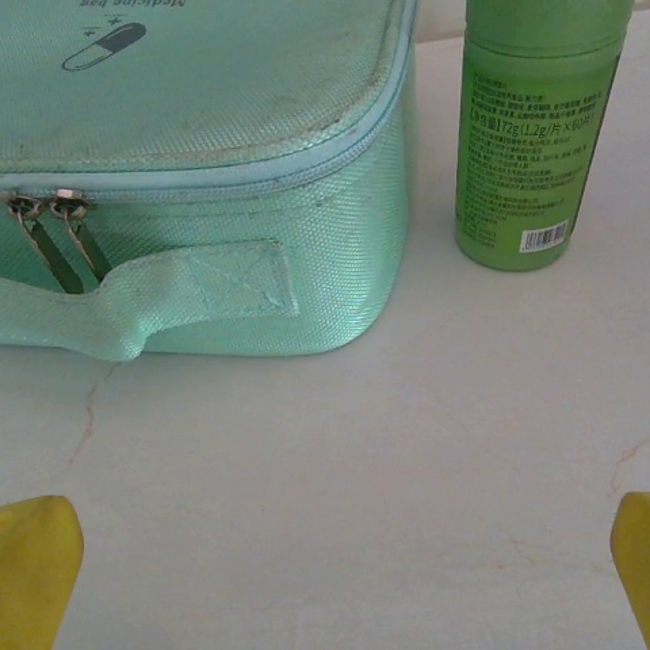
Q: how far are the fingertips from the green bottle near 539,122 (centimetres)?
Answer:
About 14.2 cm
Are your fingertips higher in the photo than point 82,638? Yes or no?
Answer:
Yes
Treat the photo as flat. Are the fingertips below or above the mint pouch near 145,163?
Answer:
Below
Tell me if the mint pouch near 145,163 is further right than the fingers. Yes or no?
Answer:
No
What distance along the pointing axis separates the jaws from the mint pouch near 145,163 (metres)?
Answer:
About 0.078 m
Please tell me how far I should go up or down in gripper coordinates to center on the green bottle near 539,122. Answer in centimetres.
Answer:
Up by 5.7 cm
